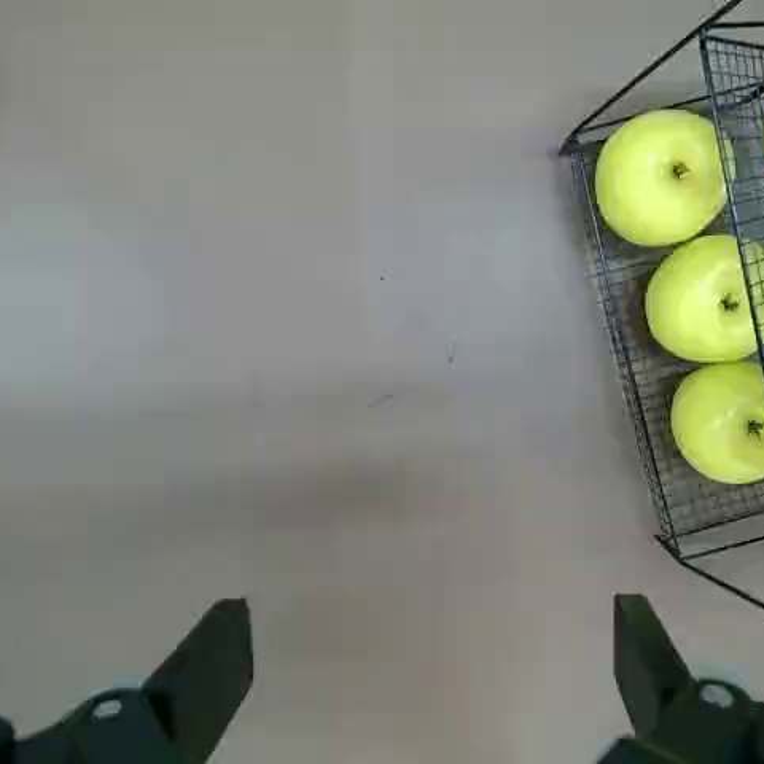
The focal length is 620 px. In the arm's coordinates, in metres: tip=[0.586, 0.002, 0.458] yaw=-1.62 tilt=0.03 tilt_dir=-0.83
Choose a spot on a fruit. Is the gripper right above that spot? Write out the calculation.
Fruit: at (662, 191)
Going straight down, the gripper lands at: (455, 397)
Error right in the picture ≈ 0.169 m
Error up in the picture ≈ 0.175 m
Picture right, in the arm's axes = (cos(yaw), sin(yaw)) = (cos(-1.62), sin(-1.62)) = (-0.049, -0.999)
Picture up, in the arm's axes = (-sin(yaw), cos(yaw)) = (0.999, -0.049)
Move = error right × picture right + error up × picture up = 0.169 × (-0.049, -0.999) + 0.175 × (0.999, -0.049) = (0.167, -0.177) m
Goal = tip + move = (0.586, 0.002) + (0.167, -0.177) = (0.753, -0.175) m
Length of the move = √(0.167² + (-0.177)²) = 0.243 m
Lined up (within 0.02 m)? 0.243 ≥ 0.02, so no
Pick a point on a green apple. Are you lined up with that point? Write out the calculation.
Green apple: at (721, 420)
Going straight down, the gripper lands at: (455, 397)
Error right in the picture ≈ 0.228 m
Error up in the picture ≈ -0.013 m
Picture right, in the arm's axes = (cos(yaw), sin(yaw)) = (cos(-1.62), sin(-1.62)) = (-0.049, -0.999)
Picture up, in the arm's axes = (-sin(yaw), cos(yaw)) = (0.999, -0.049)
Move = error right × picture right + error up × picture up = 0.228 × (-0.049, -0.999) + (-0.013) × (0.999, -0.049) = (-0.024, -0.227) m
Goal = tip + move = (0.586, 0.002) + (-0.024, -0.227) = (0.562, -0.225) m
Length of the move = √((-0.024)² + (-0.227)²) = 0.228 m
Lined up (within 0.02 m)? 0.228 ≥ 0.02, so no
